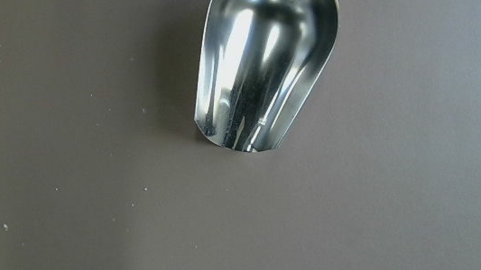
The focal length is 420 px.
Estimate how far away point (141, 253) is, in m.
0.332
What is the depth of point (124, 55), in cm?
33.8
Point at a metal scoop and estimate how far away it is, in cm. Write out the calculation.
Position in the image: (271, 27)
Edges: (207, 20), (334, 39)
Apparent size = sqrt((334 - 207)**2 + (39 - 20)**2) = 128 px
Physical size ~ 9.5 cm
Distance = focal length * physical size / apparent size = 420 * 9.5 / 128 = 31.2 cm
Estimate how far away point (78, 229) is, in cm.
33.0
